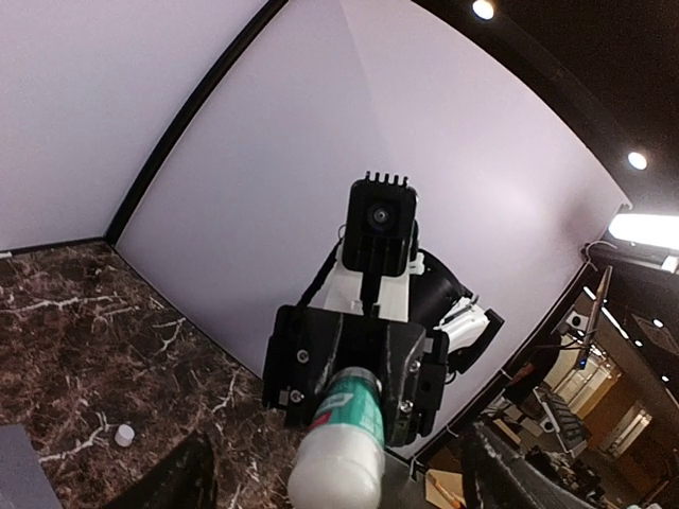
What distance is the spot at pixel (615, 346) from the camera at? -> The spot at pixel (615, 346) sits about 4.339m away.
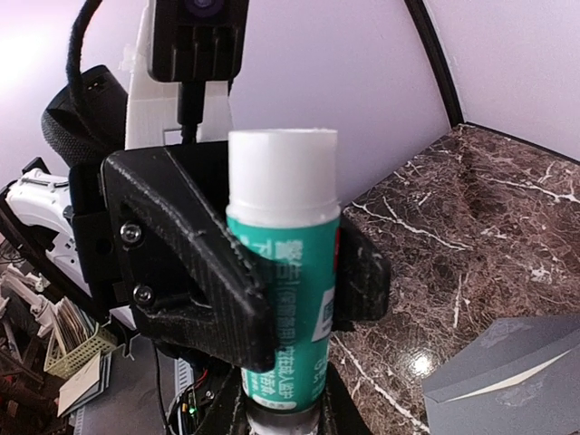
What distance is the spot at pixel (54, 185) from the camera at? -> The spot at pixel (54, 185) sits about 0.271m away.
